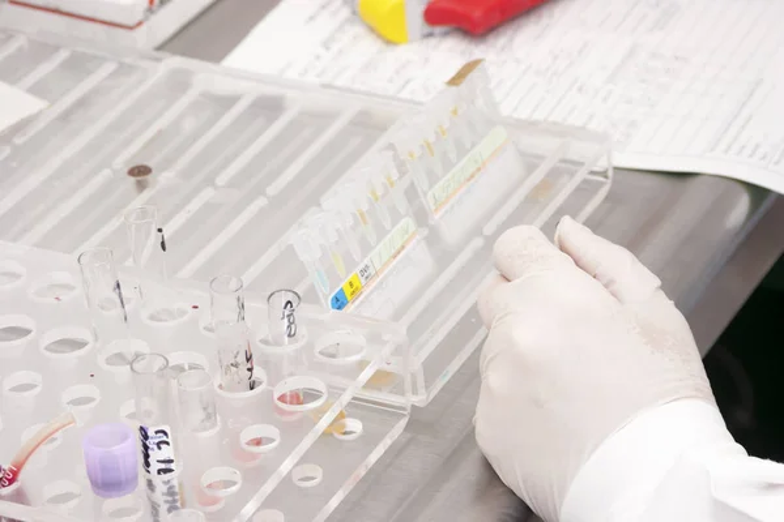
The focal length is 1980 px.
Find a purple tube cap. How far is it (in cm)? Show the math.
Location: (111, 460)
Edges: (107, 424), (115, 496)
Apparent size = √((115 - 107)² + (496 - 424)²) = 72 px
Real size ≈ 2.3 cm
Depth = focal length × real size / apparent size = 1980 × 2.3 / 72 = 63.2 cm
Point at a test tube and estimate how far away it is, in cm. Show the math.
Location: (231, 333)
Edges: (224, 276), (239, 390)
Apparent size = √((239 - 224)² + (390 - 276)²) = 115 px
Real size ≈ 4.0 cm
Depth = focal length × real size / apparent size = 1980 × 4.0 / 115 = 68.9 cm
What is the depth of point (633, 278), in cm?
69.5
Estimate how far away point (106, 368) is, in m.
0.68
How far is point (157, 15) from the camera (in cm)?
91.6
